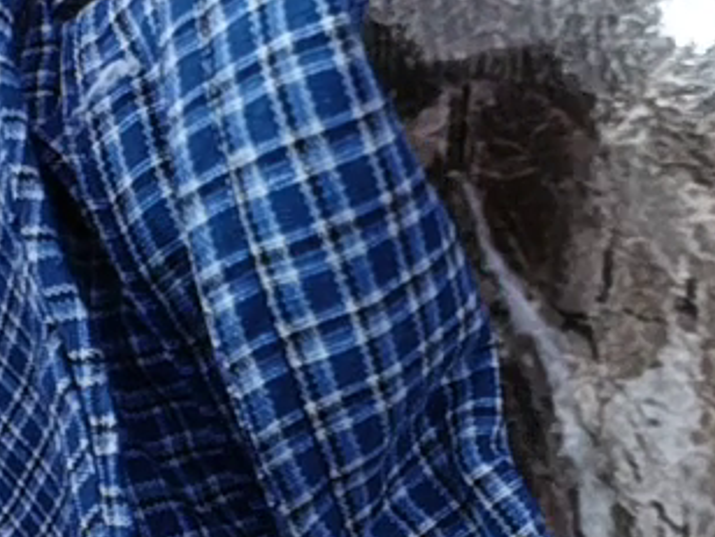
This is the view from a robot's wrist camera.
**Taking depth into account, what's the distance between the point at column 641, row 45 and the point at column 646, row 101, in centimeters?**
Straight-line distance, the point at column 641, row 45 to the point at column 646, row 101: 0.7 cm.

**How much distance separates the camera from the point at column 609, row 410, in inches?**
Measured from the camera, the point at column 609, row 410 is 3.7 in away.

